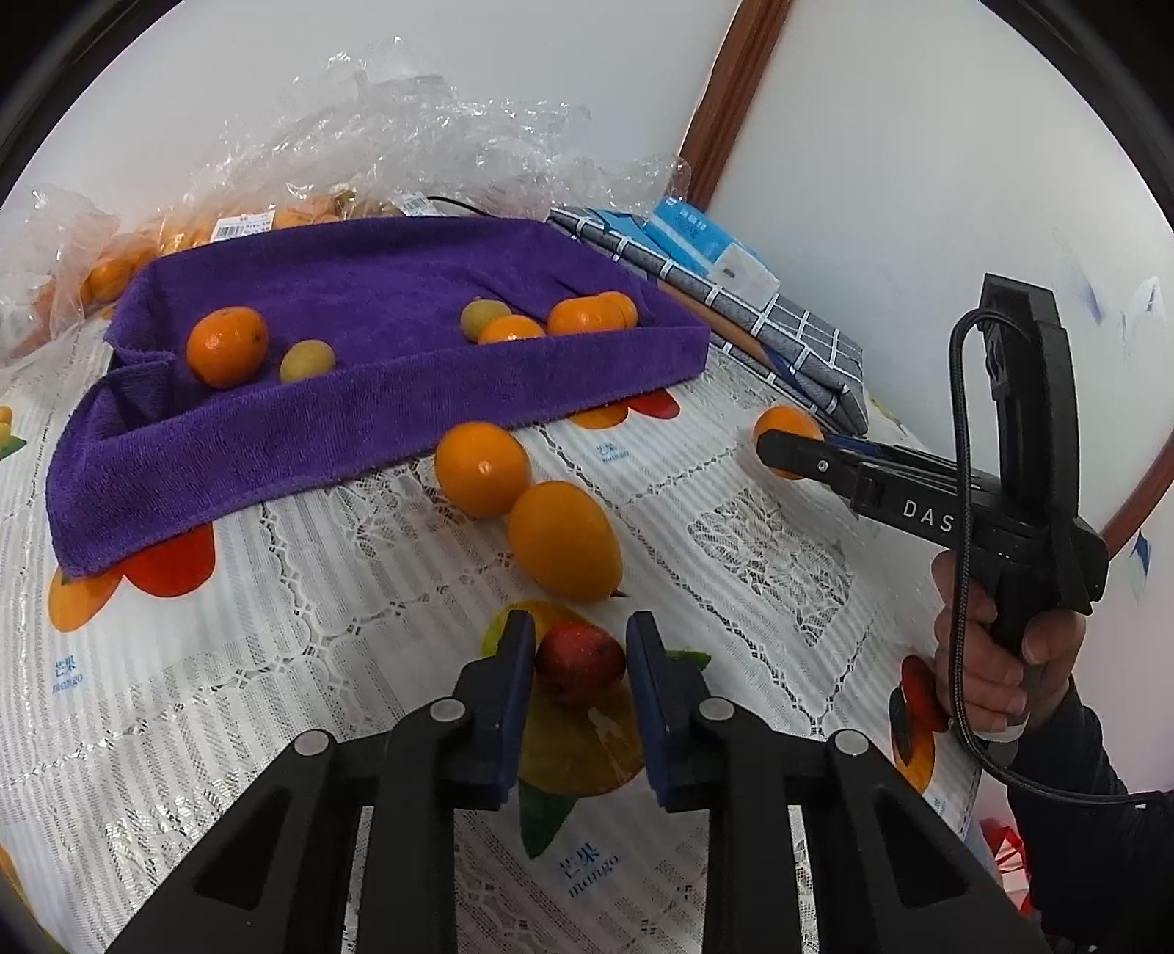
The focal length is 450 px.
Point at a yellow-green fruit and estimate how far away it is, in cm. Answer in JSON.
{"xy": [312, 359], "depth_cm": 15.5}
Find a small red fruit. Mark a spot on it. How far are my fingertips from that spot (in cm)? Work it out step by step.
Where the fingertips would meet: pixel (578, 628), depth ≈ 13.1 cm
Small red fruit: pixel (580, 660), depth ≈ 11.1 cm
Ahead = object depth - fingertip depth = 11.1 - 13.1 = -2.0 cm
Right of the fingertips ≈ 0.1 cm
Down from the fingertips ≈ 0.4 cm
Distance = √(ahead² + right² + down²) = √((-2.0)² + 0.1² + 0.4²) = 2.0 cm
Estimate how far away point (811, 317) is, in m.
0.454
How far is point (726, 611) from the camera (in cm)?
16.3
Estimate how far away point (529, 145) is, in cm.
38.5
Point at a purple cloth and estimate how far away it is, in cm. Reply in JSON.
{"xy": [389, 282], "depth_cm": 25.5}
